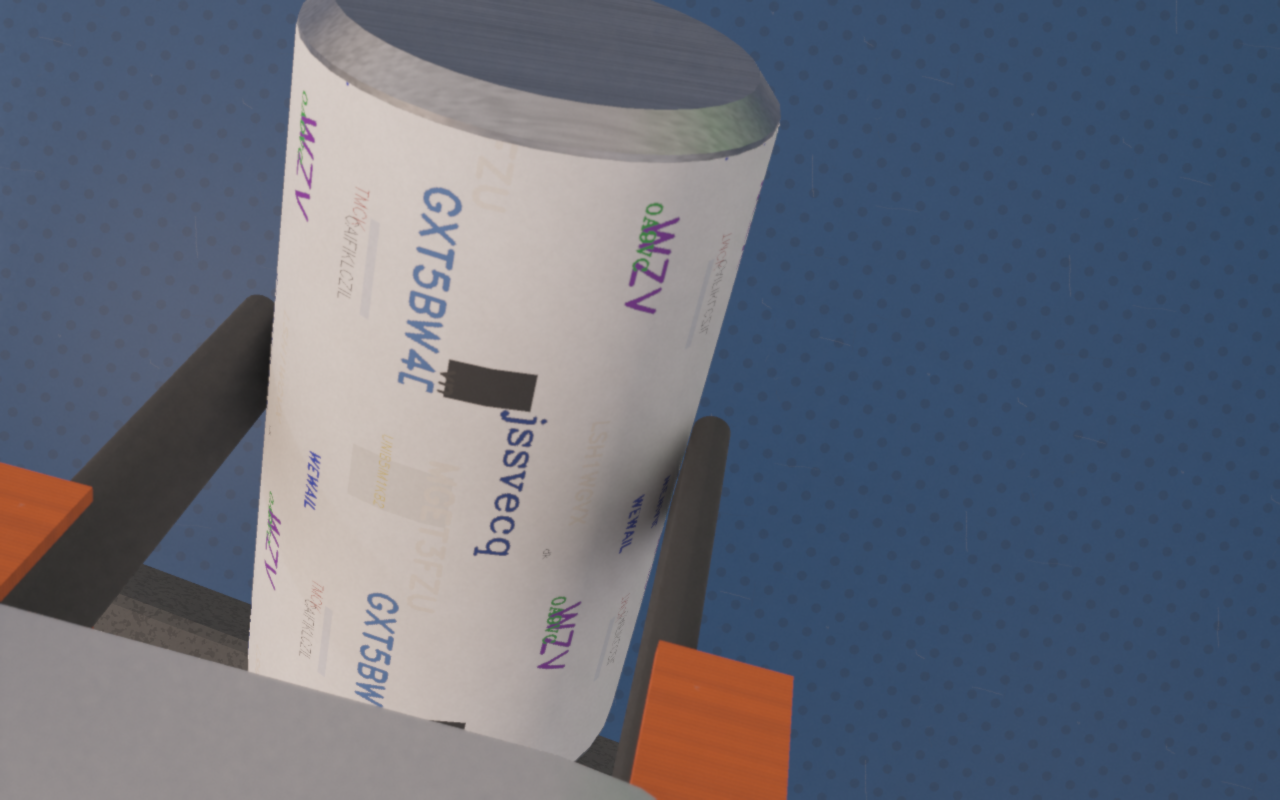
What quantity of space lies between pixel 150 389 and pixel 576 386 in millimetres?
1027

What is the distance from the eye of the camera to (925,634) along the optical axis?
1.115m

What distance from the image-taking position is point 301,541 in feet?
0.610

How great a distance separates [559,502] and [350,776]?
7.8 cm

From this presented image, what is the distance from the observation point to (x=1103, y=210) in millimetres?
1089

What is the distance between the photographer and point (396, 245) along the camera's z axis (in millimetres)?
155

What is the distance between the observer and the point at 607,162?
0.147 metres

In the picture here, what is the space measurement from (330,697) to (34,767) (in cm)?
2.2

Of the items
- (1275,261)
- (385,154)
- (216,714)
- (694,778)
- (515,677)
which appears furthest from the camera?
(1275,261)

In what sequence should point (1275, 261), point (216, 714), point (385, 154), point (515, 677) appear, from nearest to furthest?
1. point (216, 714)
2. point (385, 154)
3. point (515, 677)
4. point (1275, 261)

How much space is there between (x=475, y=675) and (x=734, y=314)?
921 mm

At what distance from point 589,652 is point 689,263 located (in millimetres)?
69

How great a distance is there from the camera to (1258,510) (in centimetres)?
110.7

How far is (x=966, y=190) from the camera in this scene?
108.8cm

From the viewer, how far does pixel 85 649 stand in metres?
0.104

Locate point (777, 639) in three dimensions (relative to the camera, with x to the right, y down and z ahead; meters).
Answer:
(0.122, 0.212, 1.115)

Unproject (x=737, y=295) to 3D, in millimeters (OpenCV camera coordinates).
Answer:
(85, -91, 1095)

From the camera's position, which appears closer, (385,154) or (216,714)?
(216,714)

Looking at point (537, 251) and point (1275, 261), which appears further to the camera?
point (1275, 261)

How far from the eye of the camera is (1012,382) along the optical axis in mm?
1100

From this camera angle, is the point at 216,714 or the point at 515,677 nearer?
the point at 216,714

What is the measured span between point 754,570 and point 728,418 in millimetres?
136

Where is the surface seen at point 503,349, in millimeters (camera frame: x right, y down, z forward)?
(-17, -6, 159)
